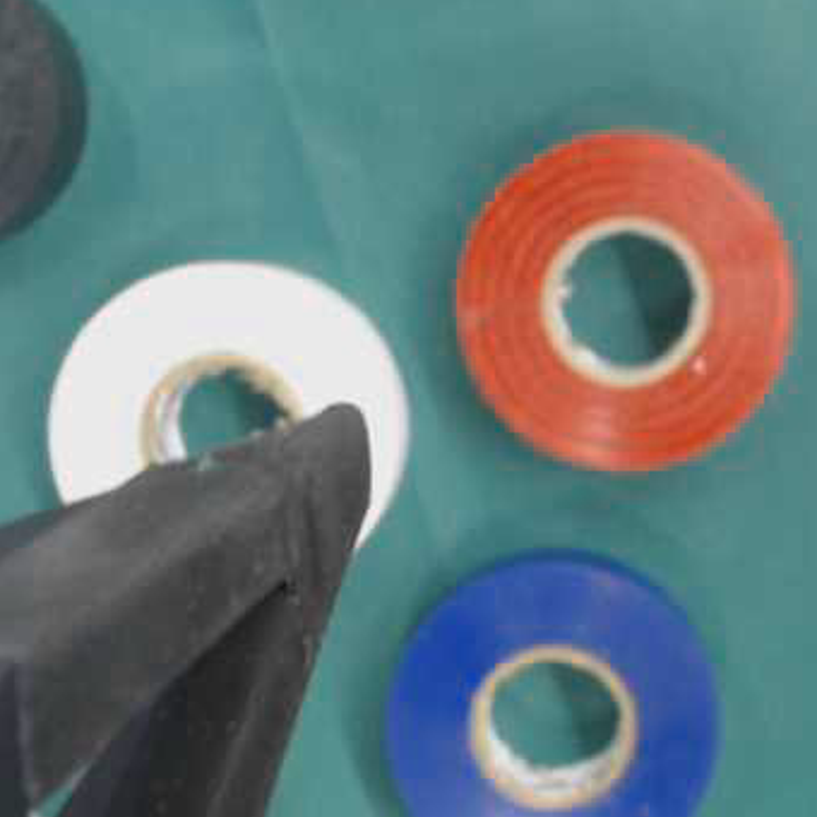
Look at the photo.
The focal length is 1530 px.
Give me the width of the orange tape roll located at (x=592, y=412), please. Report lengths in mm. Number only.
74
The orange tape roll located at (x=592, y=412) — depth (mm)? Number only.
341
